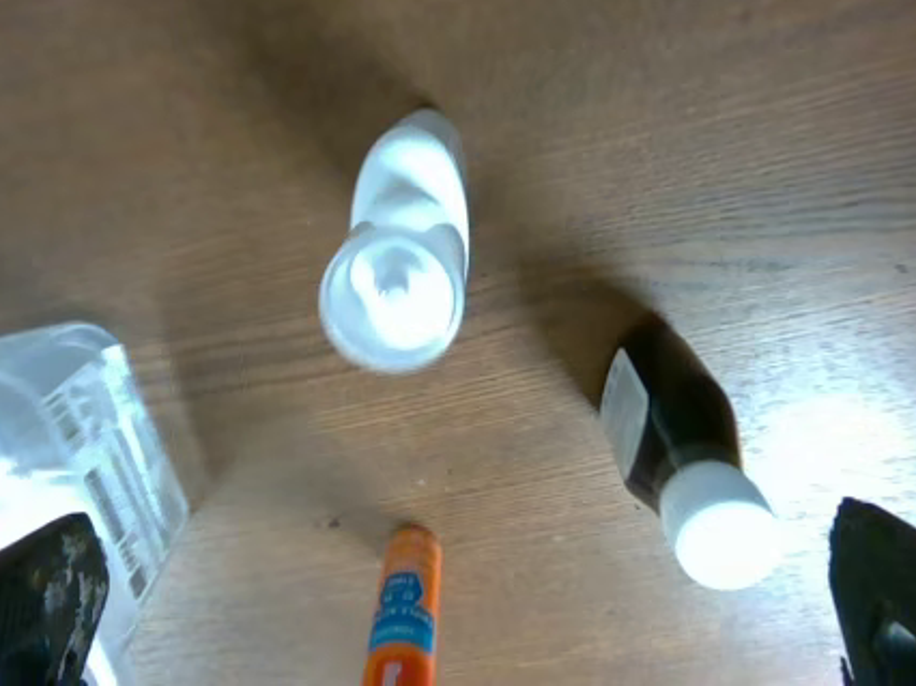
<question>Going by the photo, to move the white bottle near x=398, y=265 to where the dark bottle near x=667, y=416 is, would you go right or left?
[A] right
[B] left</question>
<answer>A</answer>
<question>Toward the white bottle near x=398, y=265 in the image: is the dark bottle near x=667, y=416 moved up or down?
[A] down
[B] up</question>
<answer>B</answer>
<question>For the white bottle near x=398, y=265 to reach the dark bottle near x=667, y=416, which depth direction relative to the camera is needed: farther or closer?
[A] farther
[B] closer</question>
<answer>A</answer>
